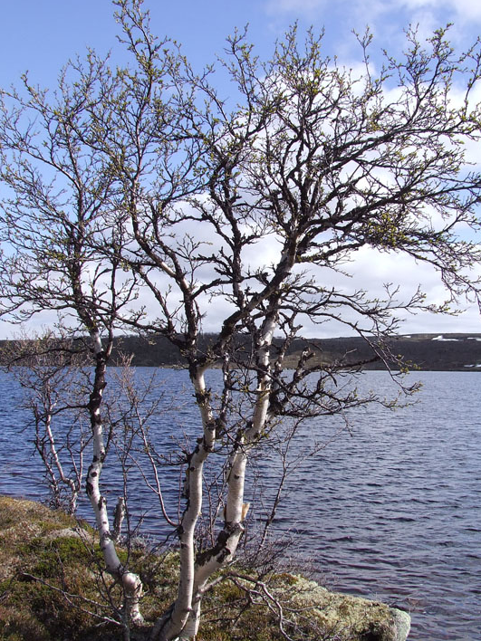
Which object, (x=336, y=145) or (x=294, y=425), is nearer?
(x=336, y=145)

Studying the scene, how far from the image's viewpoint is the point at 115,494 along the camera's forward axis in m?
22.9

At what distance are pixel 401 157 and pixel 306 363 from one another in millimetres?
4120

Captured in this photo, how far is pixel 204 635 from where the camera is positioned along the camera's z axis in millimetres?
10068

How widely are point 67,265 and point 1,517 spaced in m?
10.7

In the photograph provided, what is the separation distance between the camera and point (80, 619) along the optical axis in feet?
34.3

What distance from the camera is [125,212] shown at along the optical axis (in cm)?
884

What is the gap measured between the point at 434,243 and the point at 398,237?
114 cm

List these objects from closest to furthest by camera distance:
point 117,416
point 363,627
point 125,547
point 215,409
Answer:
point 215,409, point 363,627, point 125,547, point 117,416

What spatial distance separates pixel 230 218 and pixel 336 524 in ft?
51.8

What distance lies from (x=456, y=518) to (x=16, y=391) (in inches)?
2692

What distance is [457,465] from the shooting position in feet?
108

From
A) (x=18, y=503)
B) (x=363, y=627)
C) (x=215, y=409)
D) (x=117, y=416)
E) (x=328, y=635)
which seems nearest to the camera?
(x=215, y=409)

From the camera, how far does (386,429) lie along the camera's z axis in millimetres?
48206

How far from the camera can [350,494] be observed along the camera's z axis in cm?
2582

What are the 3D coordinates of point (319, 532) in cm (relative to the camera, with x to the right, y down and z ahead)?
(285, 769, 2030)

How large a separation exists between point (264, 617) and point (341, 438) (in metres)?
31.4

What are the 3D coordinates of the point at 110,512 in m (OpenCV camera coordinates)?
(-4.79, 7.08, 20.63)

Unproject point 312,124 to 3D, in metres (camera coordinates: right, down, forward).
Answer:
(1.09, -2.96, 8.50)

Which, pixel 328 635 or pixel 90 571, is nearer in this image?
pixel 328 635

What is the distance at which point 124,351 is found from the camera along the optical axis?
68.8 ft

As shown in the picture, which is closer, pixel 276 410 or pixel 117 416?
pixel 276 410

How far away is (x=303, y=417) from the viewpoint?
9279 millimetres
